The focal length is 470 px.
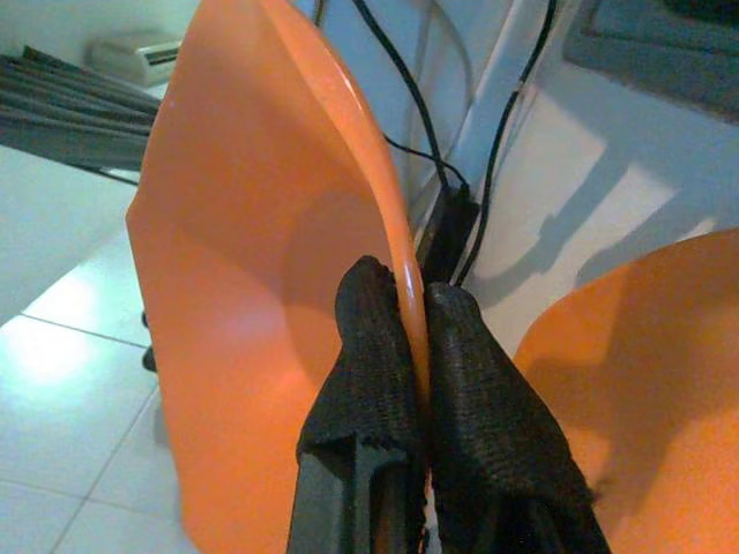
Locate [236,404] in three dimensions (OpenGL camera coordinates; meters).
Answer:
(-0.068, -0.063, -0.228)

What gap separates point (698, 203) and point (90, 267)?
1.042 metres

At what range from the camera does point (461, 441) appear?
61 mm

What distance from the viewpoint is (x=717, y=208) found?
17.3 cm

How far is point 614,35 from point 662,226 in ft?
0.534

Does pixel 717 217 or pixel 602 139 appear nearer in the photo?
pixel 717 217

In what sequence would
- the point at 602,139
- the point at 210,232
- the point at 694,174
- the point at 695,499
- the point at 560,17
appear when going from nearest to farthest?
1. the point at 695,499
2. the point at 694,174
3. the point at 210,232
4. the point at 602,139
5. the point at 560,17

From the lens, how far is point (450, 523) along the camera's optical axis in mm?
61

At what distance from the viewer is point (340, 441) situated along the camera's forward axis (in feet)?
0.202

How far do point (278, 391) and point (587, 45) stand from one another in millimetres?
308

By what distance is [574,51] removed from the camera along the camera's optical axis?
0.333 metres

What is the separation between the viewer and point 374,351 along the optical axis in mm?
70

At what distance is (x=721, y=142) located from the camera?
0.180 meters

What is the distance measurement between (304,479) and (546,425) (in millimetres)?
34

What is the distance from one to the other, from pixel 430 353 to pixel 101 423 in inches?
30.34

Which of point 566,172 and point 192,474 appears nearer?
point 192,474

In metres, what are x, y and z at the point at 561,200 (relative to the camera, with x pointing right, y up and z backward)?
(0.121, 0.050, -0.293)

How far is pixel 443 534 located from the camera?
0.203 feet

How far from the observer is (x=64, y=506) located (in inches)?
22.92

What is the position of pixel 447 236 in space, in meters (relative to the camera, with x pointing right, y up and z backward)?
(0.073, 0.042, -0.451)

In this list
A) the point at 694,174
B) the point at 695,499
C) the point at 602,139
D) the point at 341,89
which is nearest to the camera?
the point at 341,89

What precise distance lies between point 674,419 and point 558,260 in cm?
12.9

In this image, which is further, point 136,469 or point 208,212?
point 136,469
